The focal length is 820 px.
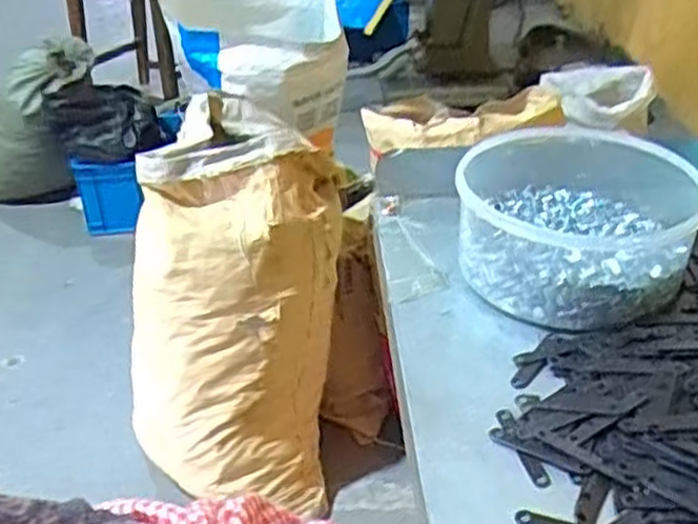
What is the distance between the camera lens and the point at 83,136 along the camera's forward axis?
2.139 metres

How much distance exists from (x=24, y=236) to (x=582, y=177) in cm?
200.0

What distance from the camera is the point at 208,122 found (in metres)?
1.430

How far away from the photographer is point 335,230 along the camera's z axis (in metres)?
1.302

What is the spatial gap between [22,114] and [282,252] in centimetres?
129.5

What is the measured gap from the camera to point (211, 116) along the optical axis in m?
1.412

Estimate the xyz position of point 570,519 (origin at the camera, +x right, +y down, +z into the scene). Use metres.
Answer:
(0.099, 0.115, 0.368)

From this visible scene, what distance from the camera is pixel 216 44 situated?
1.608 metres

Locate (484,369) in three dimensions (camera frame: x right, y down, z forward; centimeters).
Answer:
(7.5, 6.0, 45.6)

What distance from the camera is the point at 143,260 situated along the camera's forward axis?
1.272 m

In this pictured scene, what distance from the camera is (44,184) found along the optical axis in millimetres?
2261

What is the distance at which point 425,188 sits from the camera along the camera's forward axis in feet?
2.016

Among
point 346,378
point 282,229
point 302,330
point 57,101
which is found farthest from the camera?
point 57,101

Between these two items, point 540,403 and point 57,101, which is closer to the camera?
point 540,403

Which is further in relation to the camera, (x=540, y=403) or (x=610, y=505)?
(x=540, y=403)

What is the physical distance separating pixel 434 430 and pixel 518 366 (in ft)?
0.225

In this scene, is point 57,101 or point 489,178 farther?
point 57,101

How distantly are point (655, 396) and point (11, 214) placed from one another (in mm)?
2257

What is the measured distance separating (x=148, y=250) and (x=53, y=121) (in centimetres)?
112.2

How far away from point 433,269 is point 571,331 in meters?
0.106

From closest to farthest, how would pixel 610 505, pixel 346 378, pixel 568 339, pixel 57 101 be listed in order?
1. pixel 610 505
2. pixel 568 339
3. pixel 346 378
4. pixel 57 101

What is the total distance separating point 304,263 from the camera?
1259 mm

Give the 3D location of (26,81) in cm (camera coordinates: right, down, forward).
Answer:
(-86.1, -48.2, 219.8)
